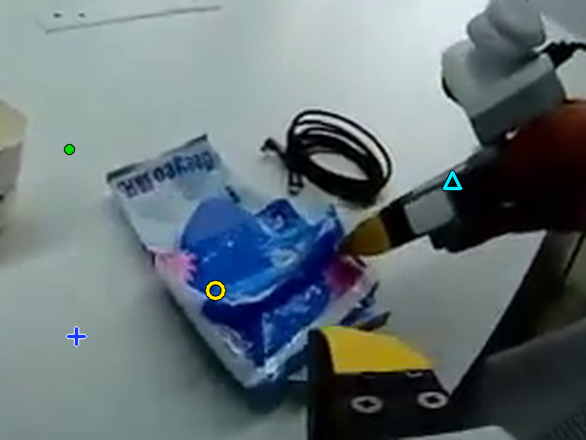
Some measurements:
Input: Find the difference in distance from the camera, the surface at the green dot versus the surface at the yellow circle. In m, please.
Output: 0.075 m
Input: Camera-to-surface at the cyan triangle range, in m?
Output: 0.276 m
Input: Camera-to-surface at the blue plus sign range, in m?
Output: 0.270 m
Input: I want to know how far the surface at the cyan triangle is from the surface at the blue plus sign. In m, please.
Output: 0.242 m
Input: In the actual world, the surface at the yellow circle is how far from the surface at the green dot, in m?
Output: 0.190 m
